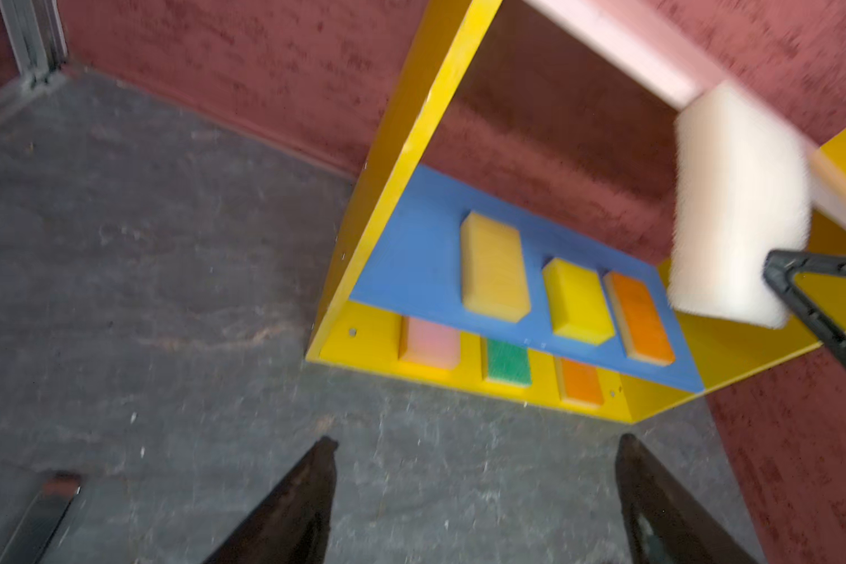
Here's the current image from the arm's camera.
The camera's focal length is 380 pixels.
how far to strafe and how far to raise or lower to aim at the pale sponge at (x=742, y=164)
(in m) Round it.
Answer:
0.14 metres right, then 0.04 metres up
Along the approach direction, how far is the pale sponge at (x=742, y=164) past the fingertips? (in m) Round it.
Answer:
0.12 metres
